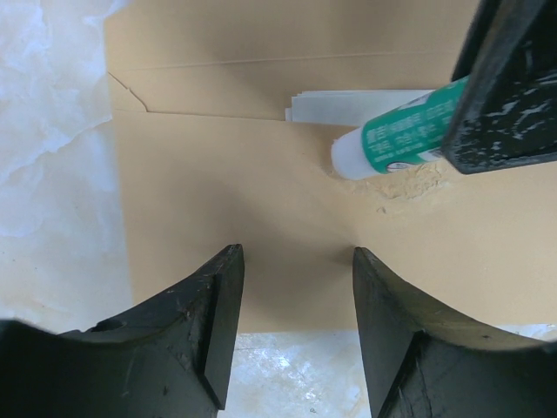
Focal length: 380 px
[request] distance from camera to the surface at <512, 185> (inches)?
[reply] About 5.7 inches
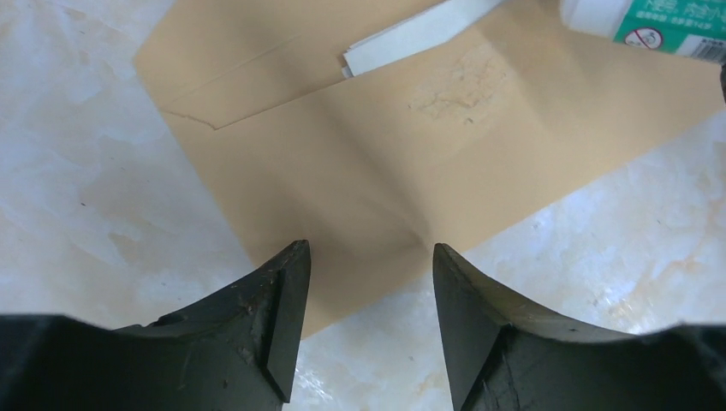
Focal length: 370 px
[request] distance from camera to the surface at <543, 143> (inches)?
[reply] About 6.3 inches
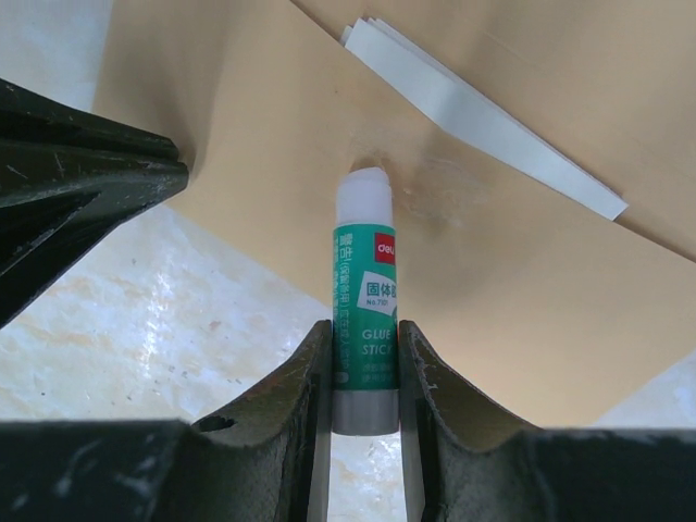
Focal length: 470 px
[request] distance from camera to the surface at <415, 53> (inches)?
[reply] About 5.3 inches
